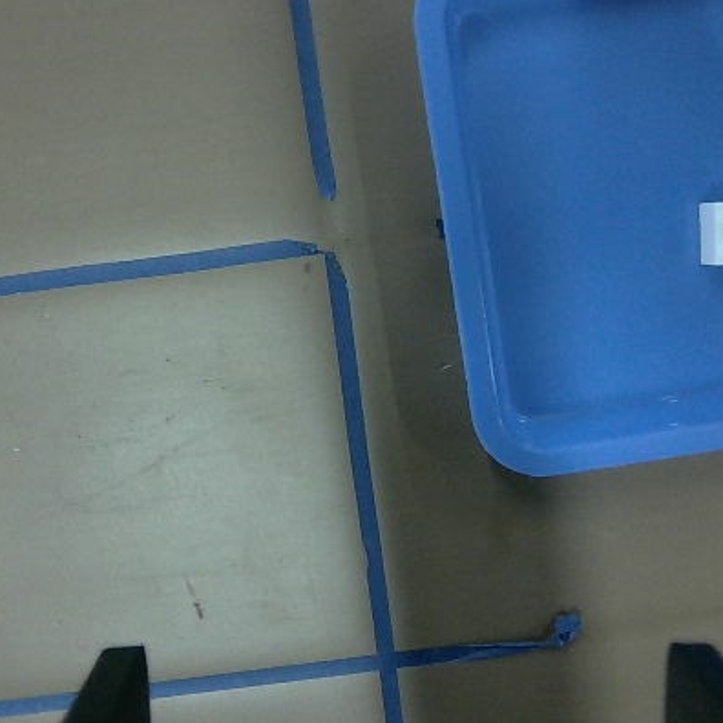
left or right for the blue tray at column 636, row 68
right
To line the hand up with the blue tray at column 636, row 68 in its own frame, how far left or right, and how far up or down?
13.5 centimetres to the right and 17.0 centimetres up
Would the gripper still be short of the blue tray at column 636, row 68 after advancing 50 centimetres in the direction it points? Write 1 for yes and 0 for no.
0
